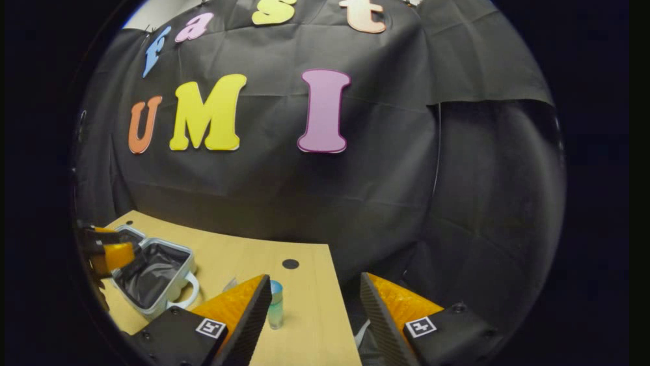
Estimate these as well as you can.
Pixel <171, 69> — depth, in cm? about 64.0 centimetres
does pixel <263, 234> sit further than 50 centimetres away from the lens
Reply YES or NO. YES
How long would a straight line from pixel <347, 170> to pixel <151, 114> be, in cm? about 91.1 centimetres
Measure how far pixel <263, 234> and pixel <261, 238> are from each other. Report lengths in cm. about 2.4 centimetres
Could you estimate how far pixel <151, 114> is from the camera, in cm? about 67.4 centimetres
the depth at pixel <261, 238>, in cm? about 80.9 centimetres
Tell me if pixel <239, 200> is nearer to the camera than 200 centimetres. Reply YES or NO. YES
